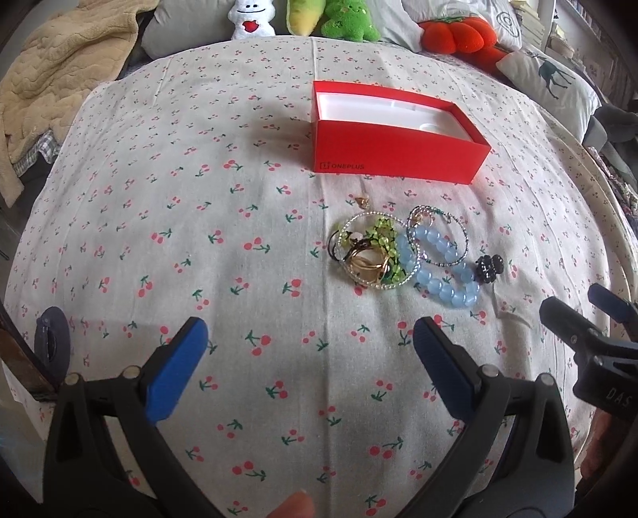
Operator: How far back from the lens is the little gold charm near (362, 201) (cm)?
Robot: ~20.3cm
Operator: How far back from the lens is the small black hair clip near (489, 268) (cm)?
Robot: ~15.7cm
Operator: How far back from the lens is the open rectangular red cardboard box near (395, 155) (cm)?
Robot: ~20.0cm
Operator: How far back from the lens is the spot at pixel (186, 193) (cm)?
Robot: ~19.3cm
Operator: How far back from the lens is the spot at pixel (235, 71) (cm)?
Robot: ~32.7cm
